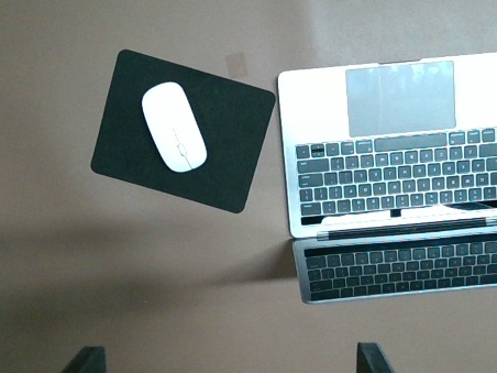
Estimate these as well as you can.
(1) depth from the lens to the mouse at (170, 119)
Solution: 20.5in
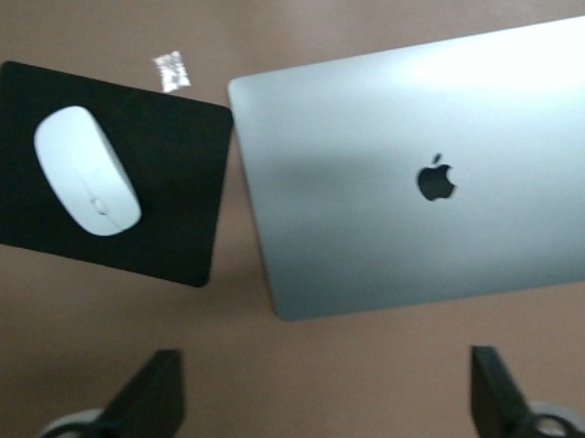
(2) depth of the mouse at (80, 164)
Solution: 16.2in
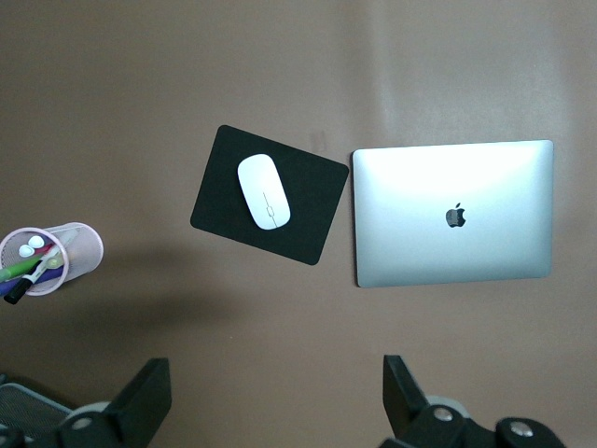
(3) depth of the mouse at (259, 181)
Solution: 20.7in
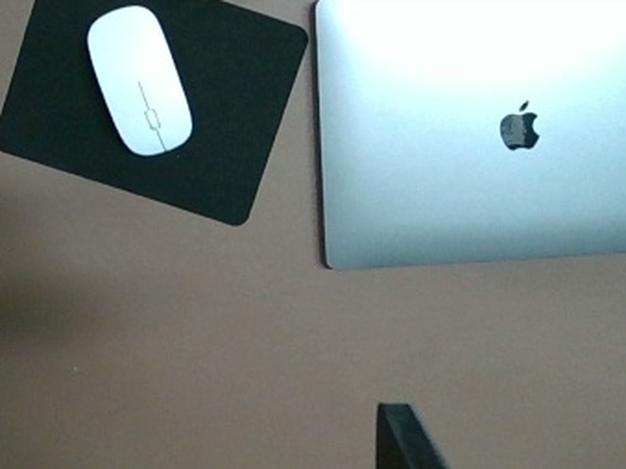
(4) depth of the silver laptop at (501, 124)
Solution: 21.5in
